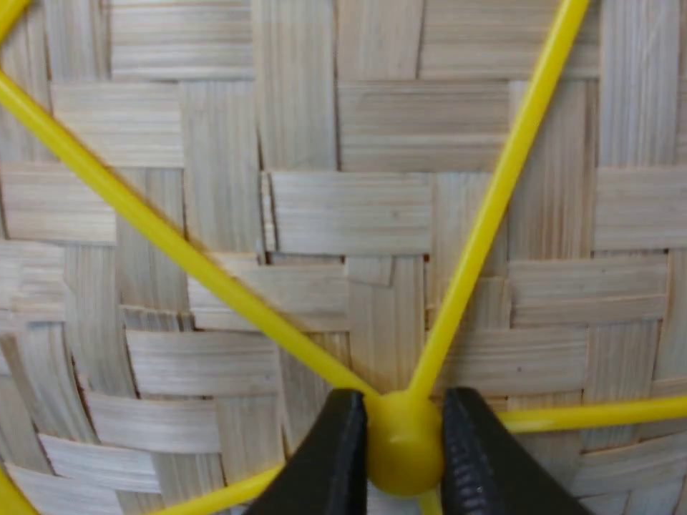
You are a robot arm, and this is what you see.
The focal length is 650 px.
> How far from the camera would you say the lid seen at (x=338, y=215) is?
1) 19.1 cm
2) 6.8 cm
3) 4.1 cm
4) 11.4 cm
4
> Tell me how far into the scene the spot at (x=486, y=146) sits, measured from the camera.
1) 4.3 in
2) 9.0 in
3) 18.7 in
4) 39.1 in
1
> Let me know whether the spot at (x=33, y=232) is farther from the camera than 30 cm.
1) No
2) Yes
1
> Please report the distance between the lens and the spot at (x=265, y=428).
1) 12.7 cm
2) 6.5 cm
1
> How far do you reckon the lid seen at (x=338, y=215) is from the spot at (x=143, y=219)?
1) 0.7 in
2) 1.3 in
2
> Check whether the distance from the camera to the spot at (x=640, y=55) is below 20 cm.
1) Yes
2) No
1
